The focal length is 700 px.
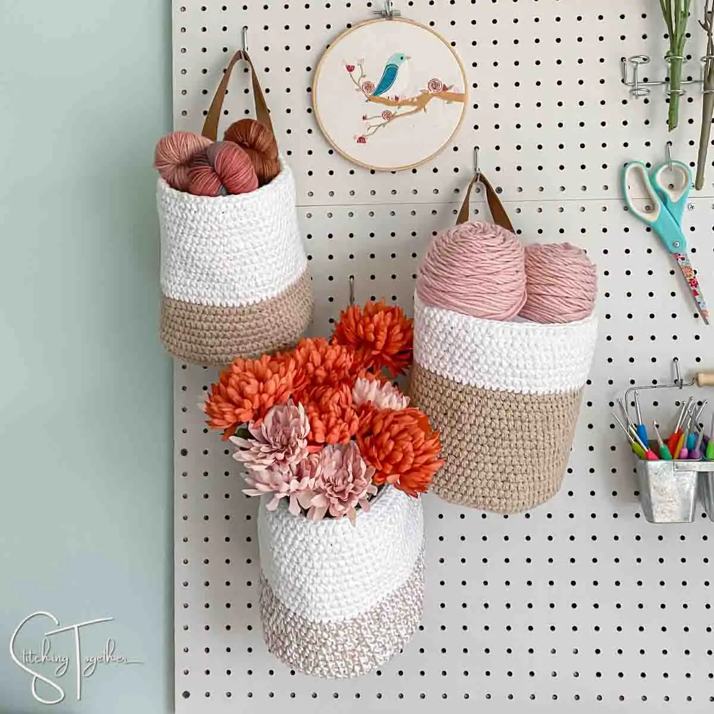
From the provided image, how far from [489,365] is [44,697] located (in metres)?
0.75

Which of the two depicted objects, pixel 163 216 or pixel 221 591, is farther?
pixel 221 591

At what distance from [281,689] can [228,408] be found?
446 mm

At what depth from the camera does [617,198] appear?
33.8 inches

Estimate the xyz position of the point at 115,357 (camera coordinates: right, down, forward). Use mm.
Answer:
(-324, 0, 938)

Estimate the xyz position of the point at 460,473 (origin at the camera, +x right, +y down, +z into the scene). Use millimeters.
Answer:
(109, 122, 736)

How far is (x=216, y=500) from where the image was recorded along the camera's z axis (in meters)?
0.90

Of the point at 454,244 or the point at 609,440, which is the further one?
the point at 609,440

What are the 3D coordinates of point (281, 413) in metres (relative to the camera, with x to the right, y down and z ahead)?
(-0.07, 0.05, 0.67)

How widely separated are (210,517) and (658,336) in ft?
1.99

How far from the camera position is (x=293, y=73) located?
0.88 m

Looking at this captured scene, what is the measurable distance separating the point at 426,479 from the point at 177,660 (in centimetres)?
47

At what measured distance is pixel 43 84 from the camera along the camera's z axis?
3.04 feet

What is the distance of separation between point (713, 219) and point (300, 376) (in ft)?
1.78

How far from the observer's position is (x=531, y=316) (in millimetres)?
724

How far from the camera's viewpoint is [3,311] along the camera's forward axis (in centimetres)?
95

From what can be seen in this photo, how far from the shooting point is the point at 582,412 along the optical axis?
2.85ft

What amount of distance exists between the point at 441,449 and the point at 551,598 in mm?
299

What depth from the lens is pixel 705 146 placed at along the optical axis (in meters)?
0.82

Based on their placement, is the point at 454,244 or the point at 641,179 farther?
the point at 641,179

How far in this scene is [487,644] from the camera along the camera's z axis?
0.88 metres
